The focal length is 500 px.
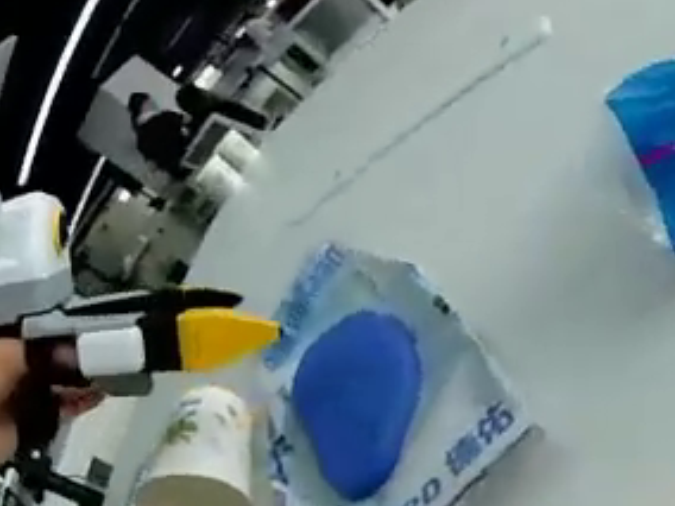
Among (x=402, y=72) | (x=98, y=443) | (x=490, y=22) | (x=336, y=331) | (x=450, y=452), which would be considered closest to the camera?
(x=450, y=452)

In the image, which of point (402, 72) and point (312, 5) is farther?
point (312, 5)

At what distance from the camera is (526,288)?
0.622 ft

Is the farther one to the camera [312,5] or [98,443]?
[312,5]

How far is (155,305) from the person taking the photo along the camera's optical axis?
315 millimetres

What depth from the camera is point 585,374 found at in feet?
0.468

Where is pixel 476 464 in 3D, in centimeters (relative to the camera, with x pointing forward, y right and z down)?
(13.5, 4.1, 6.2)

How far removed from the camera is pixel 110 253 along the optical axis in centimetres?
484.7

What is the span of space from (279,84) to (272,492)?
3.618m

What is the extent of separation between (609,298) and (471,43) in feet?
1.165

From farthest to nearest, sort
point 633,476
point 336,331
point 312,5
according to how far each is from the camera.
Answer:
point 312,5, point 336,331, point 633,476

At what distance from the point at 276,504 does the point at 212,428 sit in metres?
0.056

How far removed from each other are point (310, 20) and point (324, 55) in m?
0.217

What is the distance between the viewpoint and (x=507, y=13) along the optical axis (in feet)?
1.371

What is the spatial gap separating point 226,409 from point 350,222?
0.171 metres

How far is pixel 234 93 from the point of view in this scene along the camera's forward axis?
11.366 feet

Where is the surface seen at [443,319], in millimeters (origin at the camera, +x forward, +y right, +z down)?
(200, 43, 27)

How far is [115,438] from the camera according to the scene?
73.48 inches

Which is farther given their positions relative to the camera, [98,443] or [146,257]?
[146,257]

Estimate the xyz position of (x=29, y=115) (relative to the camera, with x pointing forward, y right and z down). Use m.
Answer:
(4.141, -3.033, -1.475)

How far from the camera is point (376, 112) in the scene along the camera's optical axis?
0.524m

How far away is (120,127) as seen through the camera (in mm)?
4866

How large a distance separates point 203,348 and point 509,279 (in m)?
0.136
